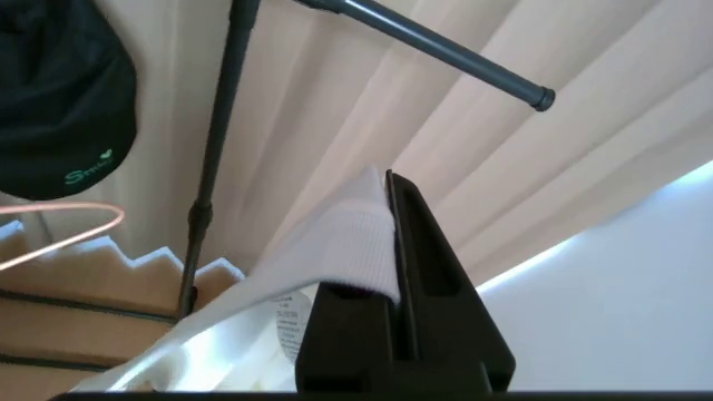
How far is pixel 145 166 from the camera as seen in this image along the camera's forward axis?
2.898 feet

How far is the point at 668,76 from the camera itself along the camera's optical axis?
61.8 cm

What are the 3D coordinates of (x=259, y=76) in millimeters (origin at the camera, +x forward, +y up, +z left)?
(662, 231, 177)

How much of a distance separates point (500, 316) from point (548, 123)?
29.67 inches

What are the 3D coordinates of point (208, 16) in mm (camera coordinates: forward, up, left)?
(585, 305, 240)

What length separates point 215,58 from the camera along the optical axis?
632 mm

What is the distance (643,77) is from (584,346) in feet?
2.26

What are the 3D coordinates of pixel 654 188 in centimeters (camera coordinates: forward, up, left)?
(84.0, 3.1, -70.3)

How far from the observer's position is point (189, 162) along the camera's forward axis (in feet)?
2.87

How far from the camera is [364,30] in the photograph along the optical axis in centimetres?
58.7

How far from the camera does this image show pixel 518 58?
60.6 centimetres

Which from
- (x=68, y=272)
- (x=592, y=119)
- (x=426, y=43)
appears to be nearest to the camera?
(x=426, y=43)

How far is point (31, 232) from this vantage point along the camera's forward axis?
100.3cm

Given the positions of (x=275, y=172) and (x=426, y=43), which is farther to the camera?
(x=275, y=172)

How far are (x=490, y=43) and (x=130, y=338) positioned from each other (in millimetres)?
1240

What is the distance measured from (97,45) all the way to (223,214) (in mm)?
635

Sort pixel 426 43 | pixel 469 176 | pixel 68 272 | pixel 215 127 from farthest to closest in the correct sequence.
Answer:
pixel 68 272 > pixel 469 176 > pixel 215 127 > pixel 426 43

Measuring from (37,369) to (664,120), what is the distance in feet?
5.26

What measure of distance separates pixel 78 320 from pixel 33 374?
6.19 inches

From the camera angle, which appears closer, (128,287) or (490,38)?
(490,38)

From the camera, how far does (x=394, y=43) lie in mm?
601

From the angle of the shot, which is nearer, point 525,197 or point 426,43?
point 426,43

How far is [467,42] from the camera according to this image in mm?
588
